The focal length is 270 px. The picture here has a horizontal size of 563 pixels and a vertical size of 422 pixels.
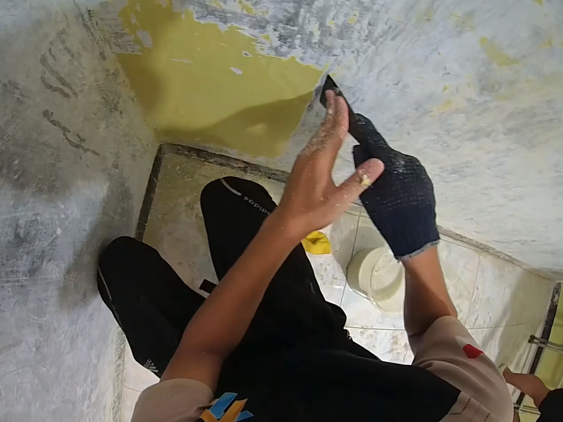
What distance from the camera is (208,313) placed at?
1.115 feet

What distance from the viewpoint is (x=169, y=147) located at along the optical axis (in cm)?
75.1

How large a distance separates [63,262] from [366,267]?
0.751 metres

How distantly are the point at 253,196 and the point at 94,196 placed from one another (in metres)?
0.303

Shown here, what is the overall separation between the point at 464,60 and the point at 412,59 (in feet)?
0.200

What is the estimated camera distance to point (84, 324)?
15.57 inches

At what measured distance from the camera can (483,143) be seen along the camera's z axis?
327 millimetres

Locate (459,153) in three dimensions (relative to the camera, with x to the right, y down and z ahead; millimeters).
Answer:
(316, -99, 392)

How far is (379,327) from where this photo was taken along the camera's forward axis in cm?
91.7

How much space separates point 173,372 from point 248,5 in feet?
1.500

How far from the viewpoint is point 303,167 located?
1.041 feet

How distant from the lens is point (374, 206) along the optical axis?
0.292 m

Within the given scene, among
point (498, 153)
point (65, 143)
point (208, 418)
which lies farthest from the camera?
point (498, 153)

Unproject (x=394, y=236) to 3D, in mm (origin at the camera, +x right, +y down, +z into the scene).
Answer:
(127, 27, 284)

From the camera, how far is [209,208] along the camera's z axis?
1.748 ft

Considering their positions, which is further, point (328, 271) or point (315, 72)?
point (328, 271)

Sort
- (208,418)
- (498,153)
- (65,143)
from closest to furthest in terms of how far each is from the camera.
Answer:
(208,418)
(65,143)
(498,153)

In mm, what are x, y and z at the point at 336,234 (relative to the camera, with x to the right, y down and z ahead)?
(185, 78, 892)

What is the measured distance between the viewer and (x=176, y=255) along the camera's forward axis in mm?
778

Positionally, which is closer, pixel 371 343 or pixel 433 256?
pixel 433 256

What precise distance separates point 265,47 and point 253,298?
323mm

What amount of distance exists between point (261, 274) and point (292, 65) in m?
0.269
